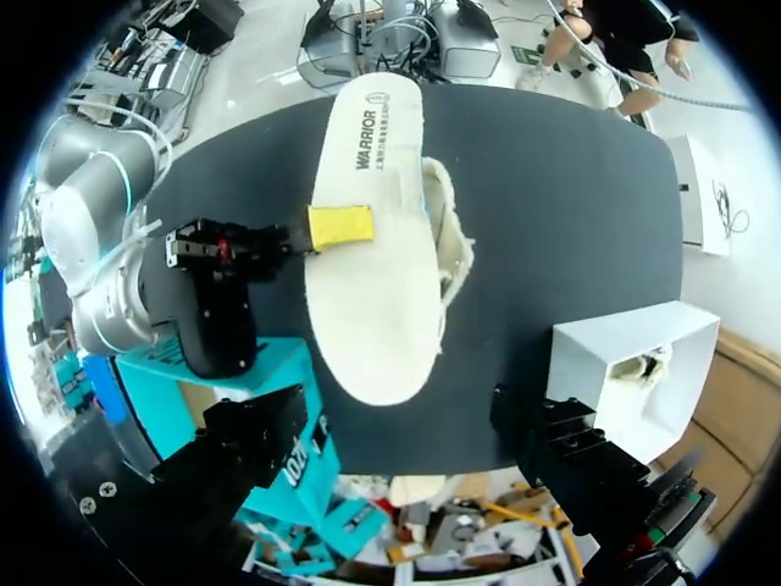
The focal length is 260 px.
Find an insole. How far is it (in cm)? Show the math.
Position in the image: (372, 244)
Edges: (313, 246), (432, 233)
Span in pixels = sqrt((432 - 313)^2 + (246 - 233)^2) = 120 px
Real span: about 7.0 cm
Depth = focal length * real span / span in pixels = 260 * 7.0 / 120 = 15.2 cm
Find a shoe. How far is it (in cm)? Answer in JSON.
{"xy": [454, 238], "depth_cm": 24.7}
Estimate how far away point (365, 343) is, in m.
0.156
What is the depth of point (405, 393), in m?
0.154
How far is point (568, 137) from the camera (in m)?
0.277
